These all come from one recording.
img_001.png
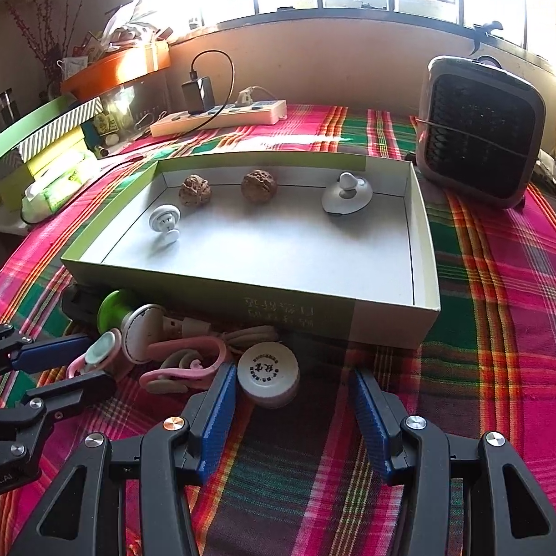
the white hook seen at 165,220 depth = 193 millimetres
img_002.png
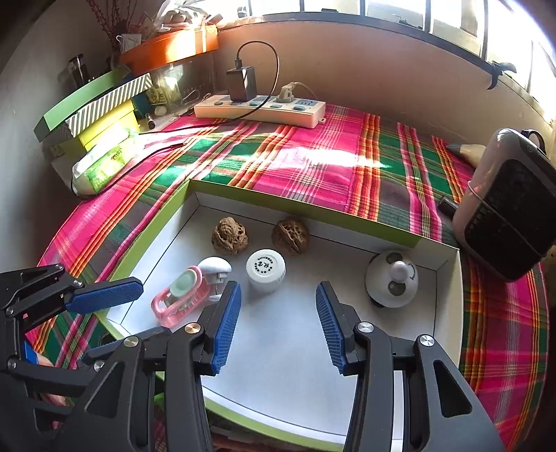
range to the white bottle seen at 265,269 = 141 millimetres
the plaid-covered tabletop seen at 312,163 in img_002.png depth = 240 millimetres
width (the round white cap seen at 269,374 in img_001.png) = 26 millimetres
